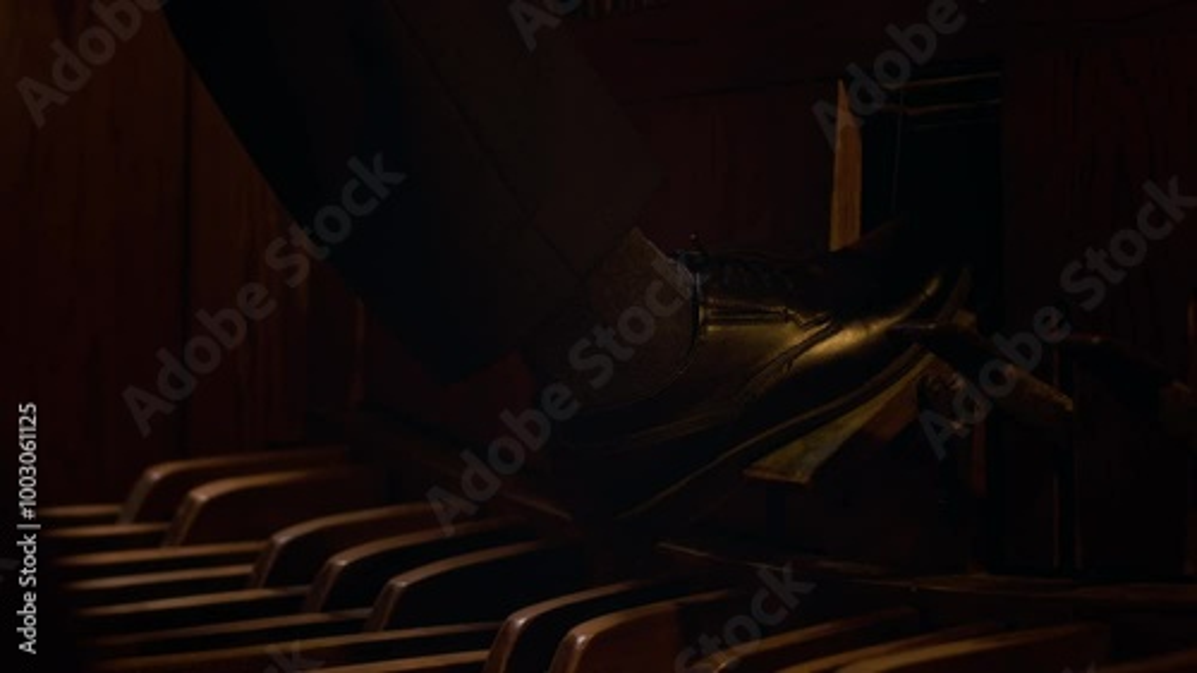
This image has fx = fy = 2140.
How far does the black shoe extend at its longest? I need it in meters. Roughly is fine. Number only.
0.3
